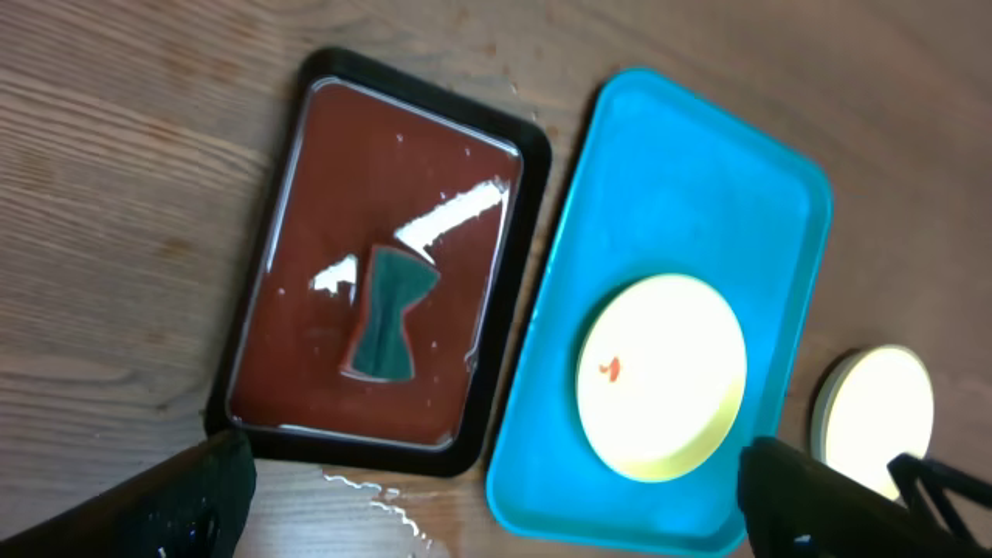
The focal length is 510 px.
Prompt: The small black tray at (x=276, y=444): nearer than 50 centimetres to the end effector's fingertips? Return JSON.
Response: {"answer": true}

